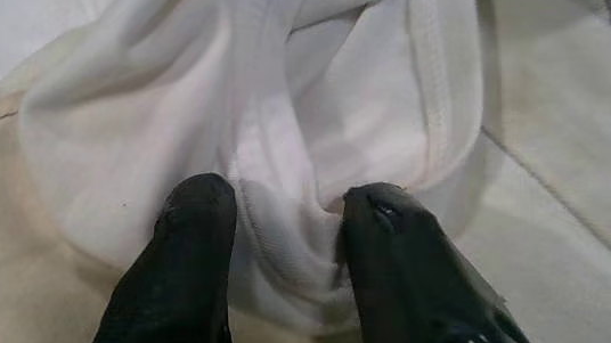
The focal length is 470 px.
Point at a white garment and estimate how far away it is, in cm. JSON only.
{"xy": [285, 47], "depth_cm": 11.9}
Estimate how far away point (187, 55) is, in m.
0.103
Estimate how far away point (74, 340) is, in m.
0.099
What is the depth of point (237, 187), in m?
0.103
